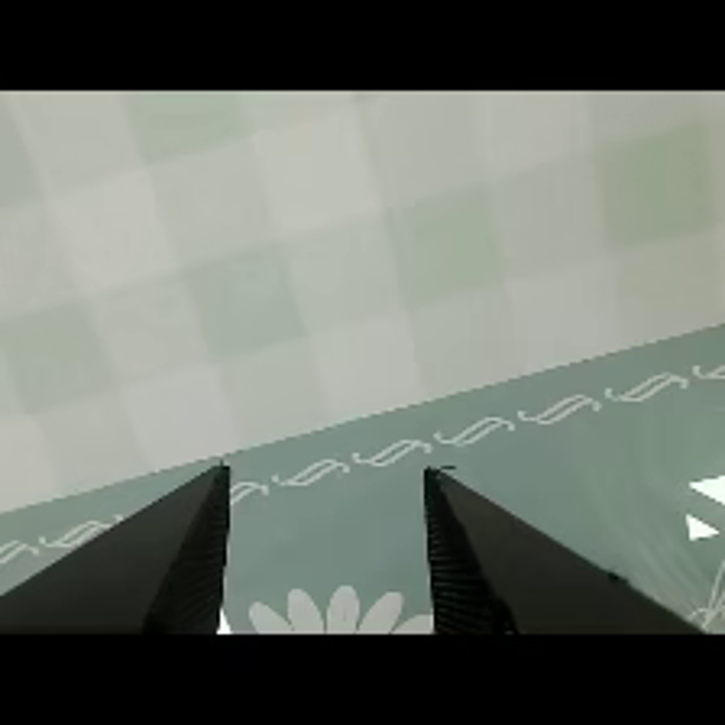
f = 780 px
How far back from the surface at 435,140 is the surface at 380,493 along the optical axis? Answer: about 49 millimetres
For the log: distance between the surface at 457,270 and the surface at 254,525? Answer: about 139 millimetres
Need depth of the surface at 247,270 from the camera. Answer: about 299 millimetres
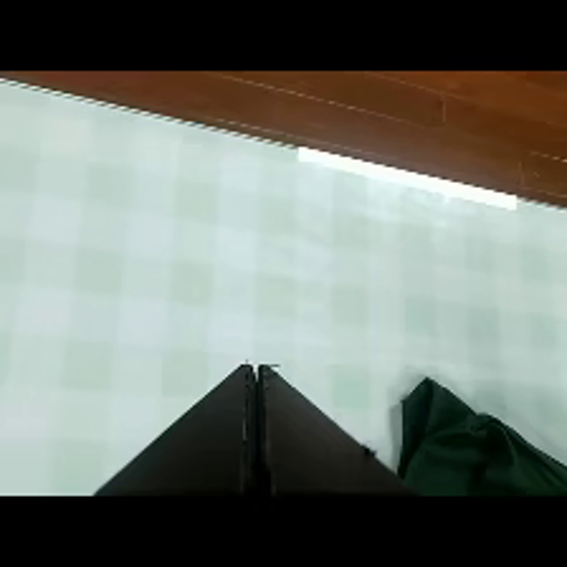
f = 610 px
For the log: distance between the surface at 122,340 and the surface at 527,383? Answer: about 417 millimetres
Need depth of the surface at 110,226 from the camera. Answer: about 516 millimetres
